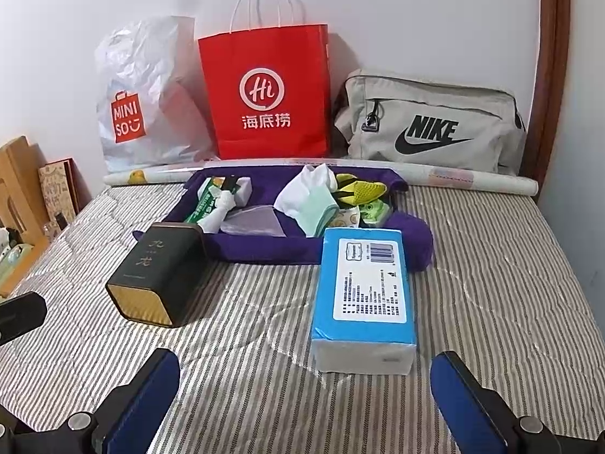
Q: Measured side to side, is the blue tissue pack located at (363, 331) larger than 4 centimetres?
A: Yes.
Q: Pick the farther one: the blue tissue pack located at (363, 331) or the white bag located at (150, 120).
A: The white bag.
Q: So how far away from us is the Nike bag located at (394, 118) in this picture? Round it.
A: 54 centimetres.
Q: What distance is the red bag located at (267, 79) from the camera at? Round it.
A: 54 centimetres.
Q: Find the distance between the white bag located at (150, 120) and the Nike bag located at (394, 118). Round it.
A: 45 centimetres.
